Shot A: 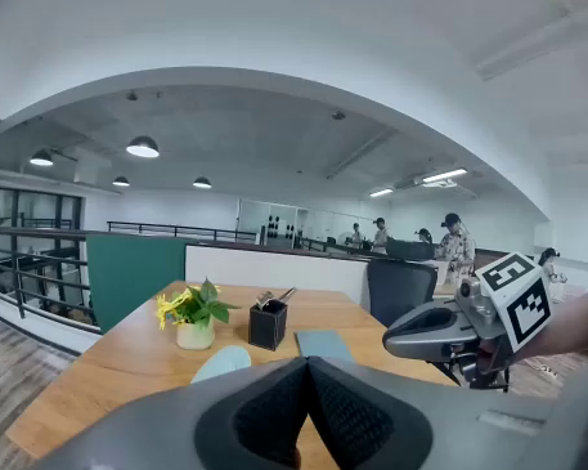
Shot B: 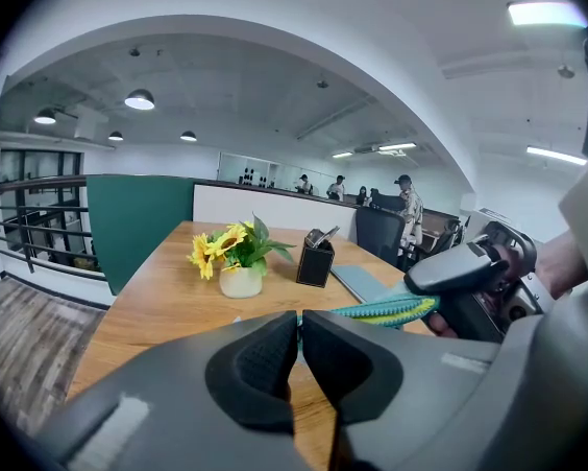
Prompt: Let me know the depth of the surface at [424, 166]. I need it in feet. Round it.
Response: 12

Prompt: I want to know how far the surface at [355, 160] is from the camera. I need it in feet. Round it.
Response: 17

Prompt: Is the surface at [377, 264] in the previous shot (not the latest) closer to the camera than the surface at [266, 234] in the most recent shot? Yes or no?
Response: no

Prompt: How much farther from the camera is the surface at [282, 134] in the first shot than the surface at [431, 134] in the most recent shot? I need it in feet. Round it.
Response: 8

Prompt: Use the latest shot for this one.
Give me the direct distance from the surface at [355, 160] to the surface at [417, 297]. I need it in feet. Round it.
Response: 20

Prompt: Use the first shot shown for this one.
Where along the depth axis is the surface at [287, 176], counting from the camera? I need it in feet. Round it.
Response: 17

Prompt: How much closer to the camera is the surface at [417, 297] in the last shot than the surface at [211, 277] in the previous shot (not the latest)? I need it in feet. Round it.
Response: 3

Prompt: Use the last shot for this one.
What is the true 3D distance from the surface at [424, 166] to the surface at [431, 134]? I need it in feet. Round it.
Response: 10

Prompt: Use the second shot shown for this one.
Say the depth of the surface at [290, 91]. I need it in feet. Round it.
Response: 9

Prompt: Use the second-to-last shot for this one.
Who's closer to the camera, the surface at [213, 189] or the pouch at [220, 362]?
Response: pouch at [220, 362]

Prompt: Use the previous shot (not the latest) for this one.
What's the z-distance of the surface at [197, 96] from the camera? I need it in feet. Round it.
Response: 9

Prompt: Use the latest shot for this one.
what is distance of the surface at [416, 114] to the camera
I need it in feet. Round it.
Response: 4

